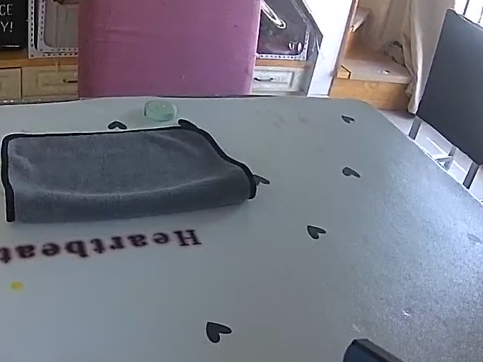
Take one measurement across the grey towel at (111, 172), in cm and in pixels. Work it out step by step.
Actual size ≈ 29.7 cm
Opposite edges: (3, 182), (239, 162)
Size in pixels = √((239 - 3)² + (182 - 162)²) = 237 px
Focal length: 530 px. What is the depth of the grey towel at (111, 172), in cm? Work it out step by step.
Depth = focal length × actual size / size in pixels = 530 × 29.7 / 237 = 66.4 cm
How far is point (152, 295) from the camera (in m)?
0.51
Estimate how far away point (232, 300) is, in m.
0.52
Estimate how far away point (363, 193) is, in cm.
71.4
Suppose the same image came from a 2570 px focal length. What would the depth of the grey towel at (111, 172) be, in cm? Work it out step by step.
Depth = focal length × actual size / size in pixels = 2570 × 29.7 / 237 = 322.1 cm
